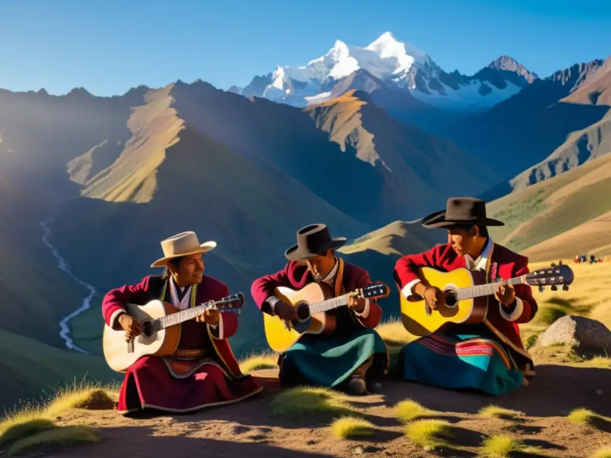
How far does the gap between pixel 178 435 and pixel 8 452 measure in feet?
5.17

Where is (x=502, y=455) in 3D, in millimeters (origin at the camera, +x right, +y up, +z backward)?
(1765, -2032, -5512)

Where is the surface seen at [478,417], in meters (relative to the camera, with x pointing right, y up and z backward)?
(1.85, -2.03, -6.61)

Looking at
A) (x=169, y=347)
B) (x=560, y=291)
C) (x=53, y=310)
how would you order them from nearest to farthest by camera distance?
(x=169, y=347), (x=560, y=291), (x=53, y=310)

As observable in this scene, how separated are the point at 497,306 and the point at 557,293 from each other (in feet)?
42.2

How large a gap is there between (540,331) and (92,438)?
951 cm

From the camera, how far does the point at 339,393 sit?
7.51 metres

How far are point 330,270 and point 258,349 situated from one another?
5652cm

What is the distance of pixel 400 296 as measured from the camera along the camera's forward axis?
8.58m

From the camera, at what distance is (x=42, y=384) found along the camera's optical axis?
41.8 m

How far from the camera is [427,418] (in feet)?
21.3

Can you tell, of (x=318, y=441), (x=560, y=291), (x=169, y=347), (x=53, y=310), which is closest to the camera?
(x=318, y=441)

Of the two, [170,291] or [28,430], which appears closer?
[28,430]

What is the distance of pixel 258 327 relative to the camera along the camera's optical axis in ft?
240

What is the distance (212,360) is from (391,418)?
2320mm

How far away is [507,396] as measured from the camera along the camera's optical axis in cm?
757

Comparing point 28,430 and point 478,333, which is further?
point 478,333

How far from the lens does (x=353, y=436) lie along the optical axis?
599 cm

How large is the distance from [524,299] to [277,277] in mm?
3168

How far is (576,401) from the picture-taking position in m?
7.65

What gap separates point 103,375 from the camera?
48906 millimetres

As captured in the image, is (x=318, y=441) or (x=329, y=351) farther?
(x=329, y=351)

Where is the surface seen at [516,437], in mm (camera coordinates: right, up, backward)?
(2064, -2041, -6027)
